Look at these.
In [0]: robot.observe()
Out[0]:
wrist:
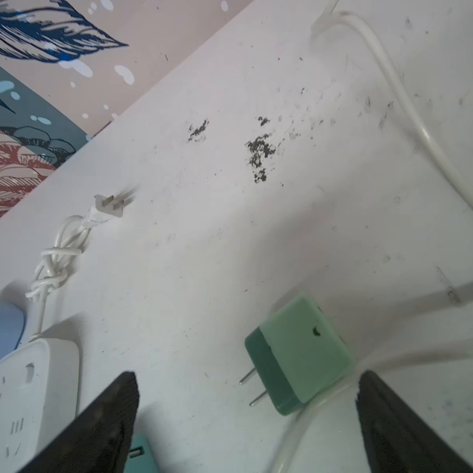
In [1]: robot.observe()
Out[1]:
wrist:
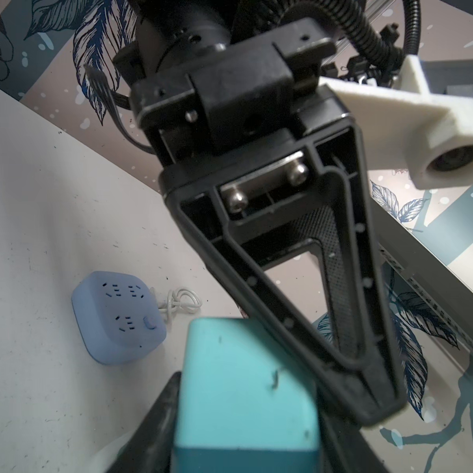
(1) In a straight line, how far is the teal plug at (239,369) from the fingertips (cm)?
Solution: 2.0 centimetres.
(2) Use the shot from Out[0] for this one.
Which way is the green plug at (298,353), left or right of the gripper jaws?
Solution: Right.
